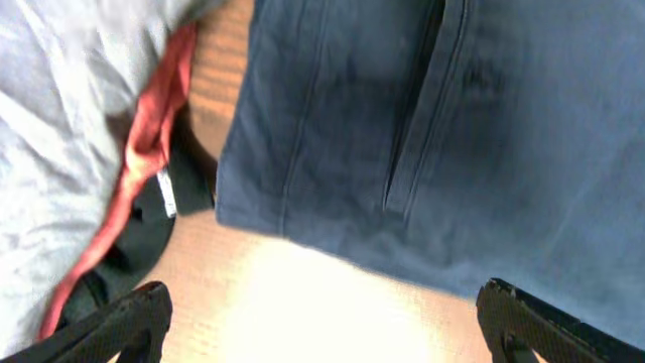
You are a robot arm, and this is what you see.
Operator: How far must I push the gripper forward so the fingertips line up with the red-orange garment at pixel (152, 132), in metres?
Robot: around 0.111 m
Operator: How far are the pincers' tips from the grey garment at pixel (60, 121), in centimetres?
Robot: around 18.6 cm
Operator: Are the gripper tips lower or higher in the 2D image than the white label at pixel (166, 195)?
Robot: lower
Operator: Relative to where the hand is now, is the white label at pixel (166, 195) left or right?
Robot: left
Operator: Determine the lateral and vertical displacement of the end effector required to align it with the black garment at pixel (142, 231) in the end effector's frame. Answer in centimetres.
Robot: 11.8 cm to the left, 5.0 cm down
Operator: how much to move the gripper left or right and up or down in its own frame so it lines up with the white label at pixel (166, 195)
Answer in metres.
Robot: 0.096 m to the left, 0.023 m down
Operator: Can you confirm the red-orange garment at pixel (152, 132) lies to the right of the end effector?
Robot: no
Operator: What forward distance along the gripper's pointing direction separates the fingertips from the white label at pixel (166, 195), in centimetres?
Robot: around 10.5 cm
